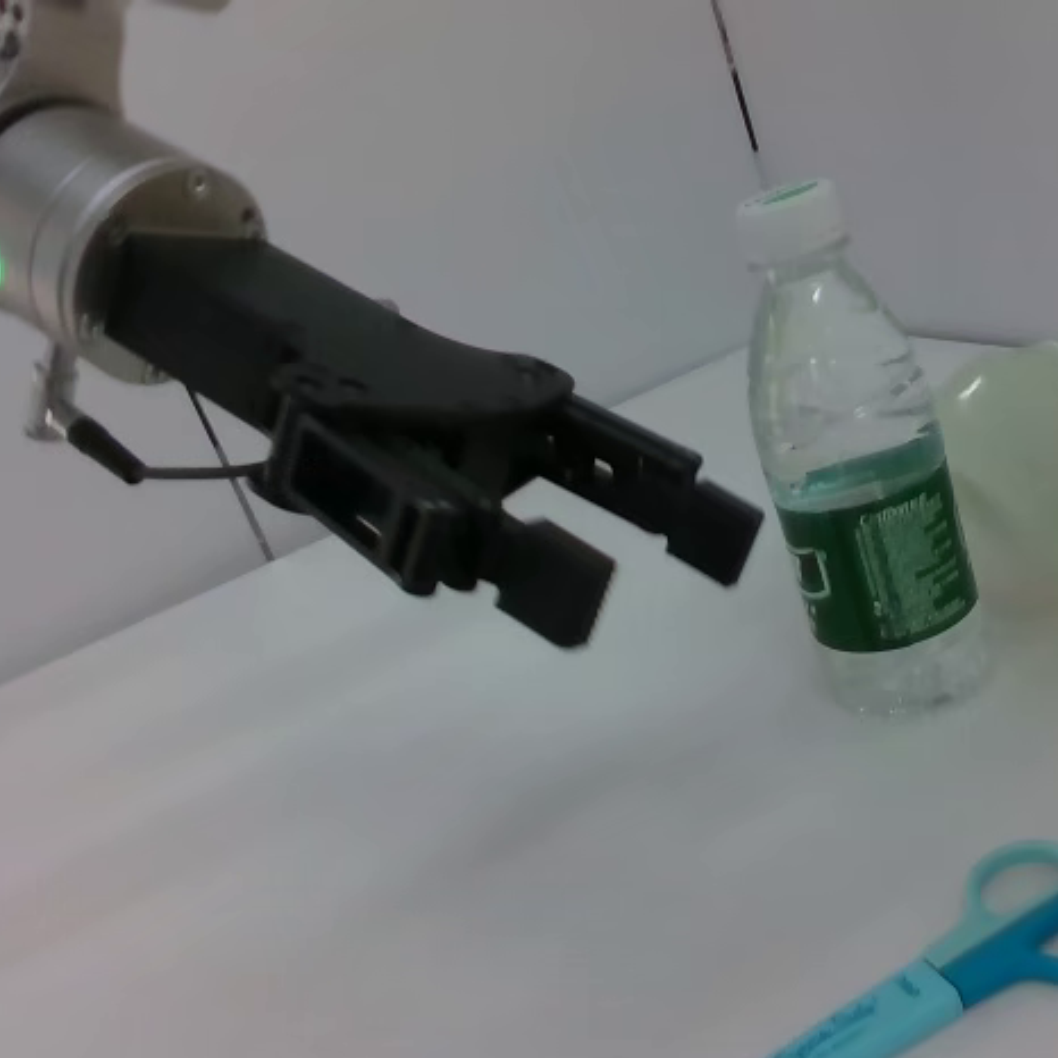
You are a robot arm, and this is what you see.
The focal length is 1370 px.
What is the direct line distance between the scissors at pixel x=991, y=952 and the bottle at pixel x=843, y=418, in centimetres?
16.8 centimeters.
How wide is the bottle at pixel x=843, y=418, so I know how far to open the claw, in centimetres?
5.9 centimeters.
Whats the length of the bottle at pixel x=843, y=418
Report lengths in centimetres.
17.9 centimeters.
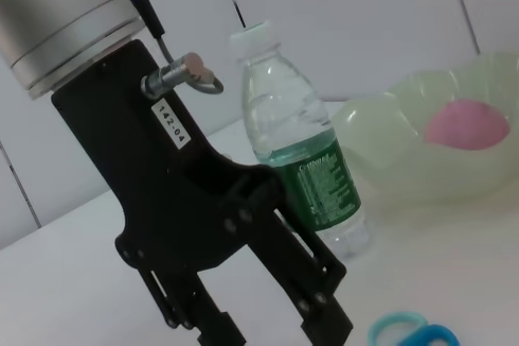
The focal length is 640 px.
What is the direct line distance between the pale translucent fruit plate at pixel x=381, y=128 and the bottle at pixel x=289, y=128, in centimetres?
20.0 centimeters.
